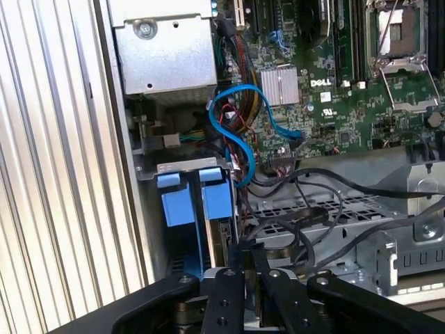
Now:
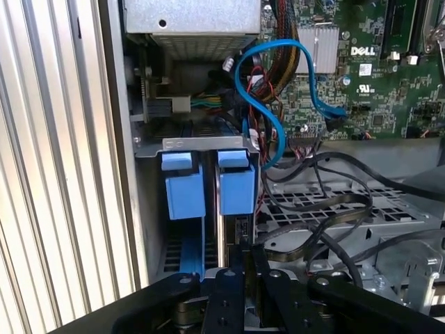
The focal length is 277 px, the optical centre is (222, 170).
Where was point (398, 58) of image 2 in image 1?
[348, 85]
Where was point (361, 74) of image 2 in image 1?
[322, 100]
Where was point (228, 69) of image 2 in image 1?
[209, 109]
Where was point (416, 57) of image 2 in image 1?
[363, 82]
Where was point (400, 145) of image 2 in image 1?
[370, 155]
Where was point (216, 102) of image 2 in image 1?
[200, 136]
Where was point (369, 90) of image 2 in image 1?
[332, 112]
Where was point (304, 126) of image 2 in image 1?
[281, 148]
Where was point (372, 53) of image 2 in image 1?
[328, 83]
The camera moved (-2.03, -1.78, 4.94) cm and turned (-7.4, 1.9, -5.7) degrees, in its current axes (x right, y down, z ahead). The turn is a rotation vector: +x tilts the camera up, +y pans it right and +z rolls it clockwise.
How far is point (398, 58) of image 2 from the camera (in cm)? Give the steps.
In image 1: (348, 85)
Lens distortion: small
Corrected for the turn = (348, 85) rotated by (7.4, -1.9, 5.7) degrees = (352, 59)
Shift in x = 352 - 398 = -46 px
Pixels from centre = 352 - 222 = 130 px
Depth = (focal length · move right - pixels from centre · move ahead) / shift = (277 · (-2.03) - 130 · 4.94) / (-46) = (-562.31 - 642.2) / (-46) = -1204.51 / (-46) = 26.2 cm
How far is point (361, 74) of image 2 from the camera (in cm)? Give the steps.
In image 1: (322, 100)
Lens distortion: small
Corrected for the turn = (322, 100) rotated by (7.4, -1.9, 5.7) degrees = (324, 72)
Shift in x = 324 - 361 = -37 px
Pixels from centre = 324 - 222 = 102 px
Depth = (focal length · move right - pixels from centre · move ahead) / shift = (277 · (-2.03) - 102 · 4.94) / (-37) = (-562.31 - 503.88) / (-37) = -1066.19 / (-37) = 28.8 cm
